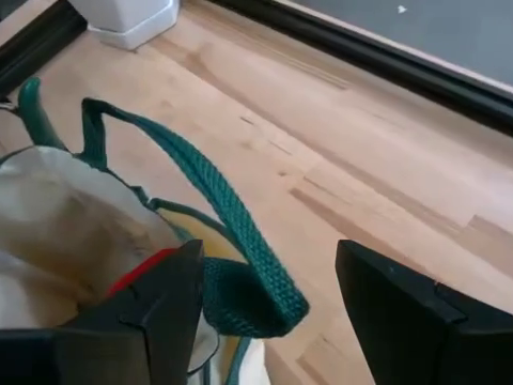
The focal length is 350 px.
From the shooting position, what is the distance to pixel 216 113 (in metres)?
0.348

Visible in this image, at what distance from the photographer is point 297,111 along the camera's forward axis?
326 mm

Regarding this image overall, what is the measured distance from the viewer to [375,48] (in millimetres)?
321

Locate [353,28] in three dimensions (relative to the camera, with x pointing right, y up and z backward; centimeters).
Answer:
(9.4, 16.0, -33.9)

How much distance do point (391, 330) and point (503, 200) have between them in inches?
8.93

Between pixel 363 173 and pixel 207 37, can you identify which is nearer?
pixel 363 173

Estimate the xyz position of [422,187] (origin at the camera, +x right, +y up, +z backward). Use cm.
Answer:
(12.6, 0.4, -26.6)

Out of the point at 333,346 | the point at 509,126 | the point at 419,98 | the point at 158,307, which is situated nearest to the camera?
the point at 158,307

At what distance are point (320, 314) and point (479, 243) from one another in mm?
119

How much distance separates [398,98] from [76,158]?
0.262m

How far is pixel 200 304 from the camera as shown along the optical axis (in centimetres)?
9.6

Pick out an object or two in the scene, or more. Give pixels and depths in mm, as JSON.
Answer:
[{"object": "green loop handle", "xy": [233, 216], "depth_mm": 108}]

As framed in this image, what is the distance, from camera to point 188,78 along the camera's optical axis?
38.1 centimetres

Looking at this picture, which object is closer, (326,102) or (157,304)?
(157,304)

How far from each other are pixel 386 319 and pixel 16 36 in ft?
1.959

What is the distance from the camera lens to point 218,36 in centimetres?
40.0

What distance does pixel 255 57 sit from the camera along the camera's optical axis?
371 mm

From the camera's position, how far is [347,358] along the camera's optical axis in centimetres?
22.7
